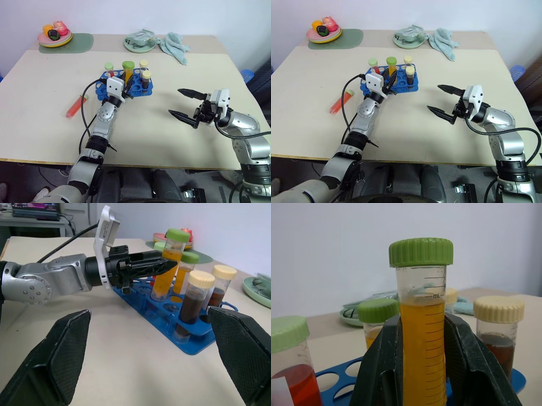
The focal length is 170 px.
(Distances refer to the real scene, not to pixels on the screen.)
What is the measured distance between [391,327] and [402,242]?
40 millimetres

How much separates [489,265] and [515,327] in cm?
82.2

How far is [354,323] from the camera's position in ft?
1.306

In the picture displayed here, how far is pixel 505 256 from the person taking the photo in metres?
0.873

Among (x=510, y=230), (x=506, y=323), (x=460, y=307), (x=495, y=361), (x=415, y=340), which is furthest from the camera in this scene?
(x=510, y=230)

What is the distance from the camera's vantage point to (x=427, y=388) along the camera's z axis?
0.092m

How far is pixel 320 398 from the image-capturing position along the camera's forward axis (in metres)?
0.126

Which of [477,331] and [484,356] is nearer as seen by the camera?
[484,356]

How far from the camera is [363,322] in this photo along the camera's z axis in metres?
0.134

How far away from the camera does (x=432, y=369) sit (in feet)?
0.294

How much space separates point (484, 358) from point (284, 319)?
0.378 feet

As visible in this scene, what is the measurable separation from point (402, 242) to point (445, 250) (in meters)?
0.020

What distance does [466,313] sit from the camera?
446mm

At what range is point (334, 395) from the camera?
14.2 cm

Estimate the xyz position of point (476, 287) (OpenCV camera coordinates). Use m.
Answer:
(0.337, -0.085, 0.805)

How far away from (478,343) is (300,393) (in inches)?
4.49

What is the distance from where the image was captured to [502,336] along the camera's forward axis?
0.122 metres

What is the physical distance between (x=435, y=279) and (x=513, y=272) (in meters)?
1.042

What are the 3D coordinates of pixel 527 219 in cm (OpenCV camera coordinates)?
(63.6, -45.4, 87.8)

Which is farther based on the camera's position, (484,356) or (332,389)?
(332,389)

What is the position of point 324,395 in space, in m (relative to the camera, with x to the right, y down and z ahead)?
(-0.071, 0.078, 0.142)

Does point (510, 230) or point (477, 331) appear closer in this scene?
point (477, 331)

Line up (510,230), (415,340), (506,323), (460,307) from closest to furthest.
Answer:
(415,340) < (506,323) < (460,307) < (510,230)
